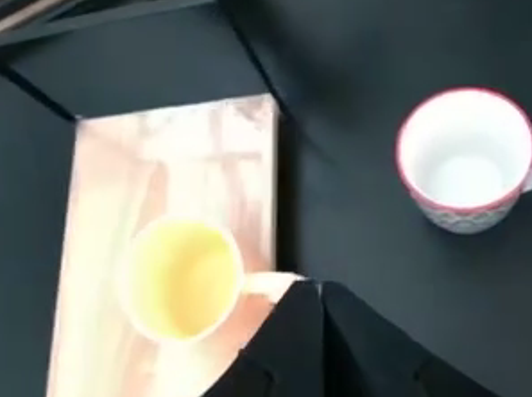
* **width across the white mug at 473,158:** 0.086m
